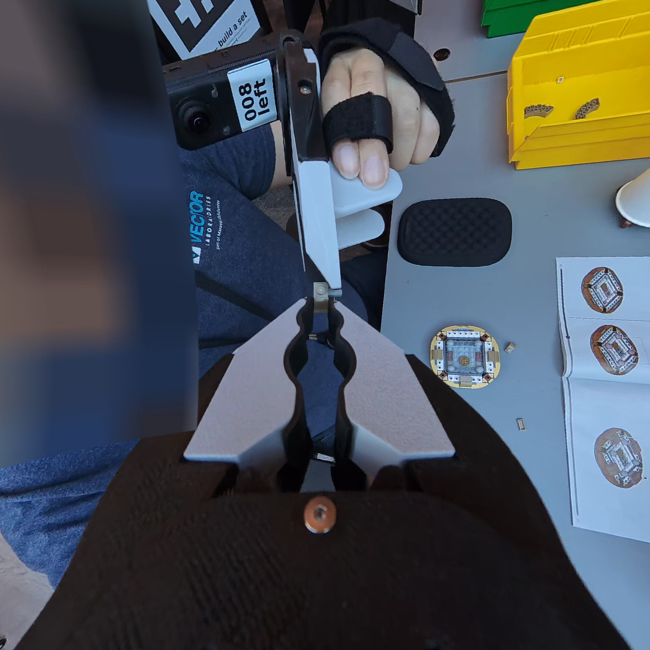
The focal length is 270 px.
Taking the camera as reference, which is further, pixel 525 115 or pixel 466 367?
pixel 525 115

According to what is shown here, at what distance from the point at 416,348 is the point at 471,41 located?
683mm

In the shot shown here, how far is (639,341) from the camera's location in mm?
382

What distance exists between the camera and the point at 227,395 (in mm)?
80

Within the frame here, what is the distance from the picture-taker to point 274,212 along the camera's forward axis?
55.67 inches

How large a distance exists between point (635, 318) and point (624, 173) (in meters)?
0.246

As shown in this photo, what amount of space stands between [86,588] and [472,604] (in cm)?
6.1

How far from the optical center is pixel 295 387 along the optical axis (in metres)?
0.082

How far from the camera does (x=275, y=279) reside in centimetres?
37.3

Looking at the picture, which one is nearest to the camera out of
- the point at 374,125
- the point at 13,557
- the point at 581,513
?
the point at 374,125

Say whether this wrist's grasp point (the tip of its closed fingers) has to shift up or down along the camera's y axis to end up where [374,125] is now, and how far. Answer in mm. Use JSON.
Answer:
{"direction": "up", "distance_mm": 88}

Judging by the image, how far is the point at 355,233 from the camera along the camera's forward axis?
0.184m

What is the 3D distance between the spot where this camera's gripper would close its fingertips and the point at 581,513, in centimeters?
48.3

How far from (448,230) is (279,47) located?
0.402 metres

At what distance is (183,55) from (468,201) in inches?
25.45

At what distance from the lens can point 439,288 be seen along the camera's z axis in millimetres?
484

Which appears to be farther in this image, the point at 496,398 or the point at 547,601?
the point at 496,398

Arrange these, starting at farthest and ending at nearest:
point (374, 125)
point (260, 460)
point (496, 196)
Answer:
1. point (496, 196)
2. point (374, 125)
3. point (260, 460)

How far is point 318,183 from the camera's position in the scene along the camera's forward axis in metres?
0.138

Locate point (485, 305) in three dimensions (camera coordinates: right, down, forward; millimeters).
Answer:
(270, -33, 457)

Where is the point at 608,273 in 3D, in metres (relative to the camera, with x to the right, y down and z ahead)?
(0.436, -0.080, 0.420)

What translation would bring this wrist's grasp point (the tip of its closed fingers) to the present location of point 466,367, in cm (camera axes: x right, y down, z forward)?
(22.4, 7.9, 27.4)

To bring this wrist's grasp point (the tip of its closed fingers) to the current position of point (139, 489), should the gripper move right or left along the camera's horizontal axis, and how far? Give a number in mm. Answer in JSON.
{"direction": "left", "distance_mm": 38}

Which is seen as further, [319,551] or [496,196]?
[496,196]

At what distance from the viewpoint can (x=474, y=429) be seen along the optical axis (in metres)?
0.070

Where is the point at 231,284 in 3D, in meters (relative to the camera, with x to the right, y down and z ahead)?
(-0.113, -0.049, 0.329)

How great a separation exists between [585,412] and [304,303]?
481 mm
